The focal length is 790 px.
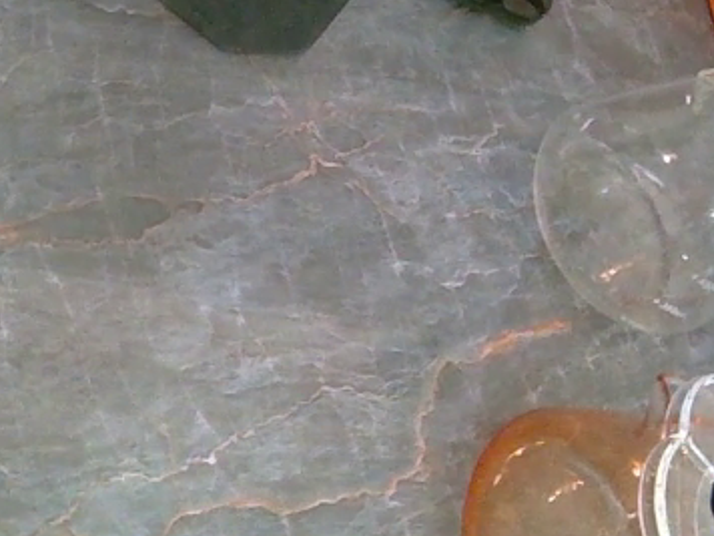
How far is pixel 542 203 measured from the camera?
0.37 metres

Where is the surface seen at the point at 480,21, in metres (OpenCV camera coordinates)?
(0.063, -0.126, 0.396)

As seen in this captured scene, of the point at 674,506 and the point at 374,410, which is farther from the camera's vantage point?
the point at 374,410

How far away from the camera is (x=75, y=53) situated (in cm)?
27.4

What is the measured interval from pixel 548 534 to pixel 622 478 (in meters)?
0.05

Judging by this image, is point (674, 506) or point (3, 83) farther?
point (3, 83)

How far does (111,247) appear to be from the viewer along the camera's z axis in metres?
0.26

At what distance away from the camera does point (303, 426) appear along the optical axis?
0.28 m

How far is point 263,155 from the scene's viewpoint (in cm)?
30.4

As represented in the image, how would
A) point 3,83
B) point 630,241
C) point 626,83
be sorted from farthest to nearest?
point 626,83
point 630,241
point 3,83

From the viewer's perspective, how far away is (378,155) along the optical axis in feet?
1.09

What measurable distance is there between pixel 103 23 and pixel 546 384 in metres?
0.23

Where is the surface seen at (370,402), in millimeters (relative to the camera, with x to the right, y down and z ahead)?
(4, 48, 295)

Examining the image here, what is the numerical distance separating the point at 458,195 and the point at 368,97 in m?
0.06

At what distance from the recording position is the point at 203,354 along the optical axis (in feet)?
0.88

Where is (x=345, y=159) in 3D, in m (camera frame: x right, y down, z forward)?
(-0.005, -0.045, 0.324)

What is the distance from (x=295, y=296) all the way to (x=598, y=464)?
0.488ft

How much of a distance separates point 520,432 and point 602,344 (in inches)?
3.01

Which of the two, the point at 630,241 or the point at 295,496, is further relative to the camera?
the point at 630,241

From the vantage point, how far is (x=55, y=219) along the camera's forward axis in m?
0.25

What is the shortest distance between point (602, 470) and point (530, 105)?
0.17 meters

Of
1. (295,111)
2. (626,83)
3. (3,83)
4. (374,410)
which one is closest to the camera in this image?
(3,83)

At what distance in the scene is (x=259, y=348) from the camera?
0.28 metres
